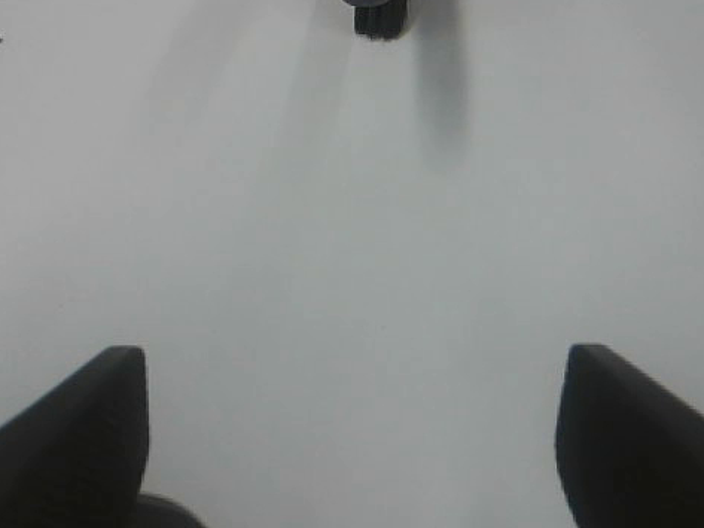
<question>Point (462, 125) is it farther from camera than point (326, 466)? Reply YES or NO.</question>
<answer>YES</answer>
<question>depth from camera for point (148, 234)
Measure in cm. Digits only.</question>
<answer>42.6</answer>
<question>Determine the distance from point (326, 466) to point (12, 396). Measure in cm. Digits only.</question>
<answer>16.1</answer>
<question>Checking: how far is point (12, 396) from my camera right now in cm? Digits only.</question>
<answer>37.8</answer>
